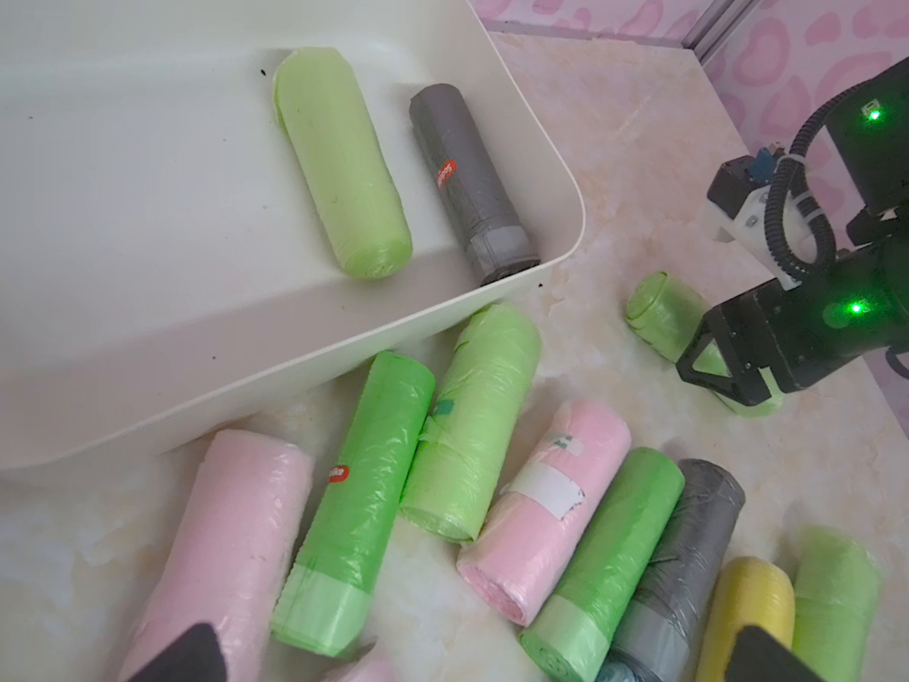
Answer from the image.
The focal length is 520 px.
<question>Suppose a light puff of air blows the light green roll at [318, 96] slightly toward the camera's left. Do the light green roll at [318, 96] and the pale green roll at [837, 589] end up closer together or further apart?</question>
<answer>further apart</answer>
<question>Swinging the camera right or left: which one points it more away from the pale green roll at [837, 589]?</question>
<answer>left</answer>
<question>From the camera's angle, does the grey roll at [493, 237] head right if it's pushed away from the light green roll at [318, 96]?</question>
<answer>yes</answer>
